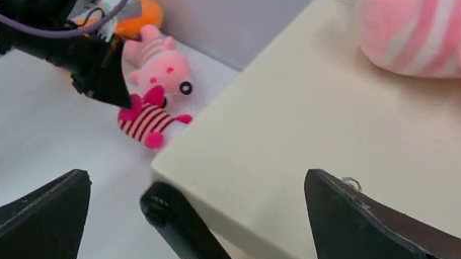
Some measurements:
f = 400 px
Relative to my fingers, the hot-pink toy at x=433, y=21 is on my right.
